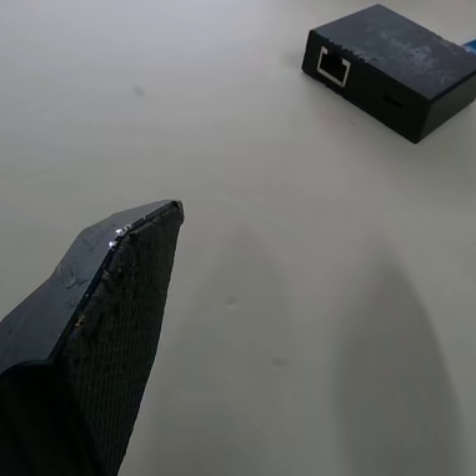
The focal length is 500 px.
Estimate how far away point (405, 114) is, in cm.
16.5
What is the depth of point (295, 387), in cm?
9.8
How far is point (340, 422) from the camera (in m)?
0.095
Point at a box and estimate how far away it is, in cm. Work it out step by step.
Location: (400, 69)
Opposite edges: (312, 29), (463, 108)
Size in the image = √((463 − 312)² + (108 − 29)²) = 170 px
True size ≈ 6.2 cm
Depth = focal length × true size ÷ size in the image = 500 × 6.2 ÷ 170 = 18.2 cm
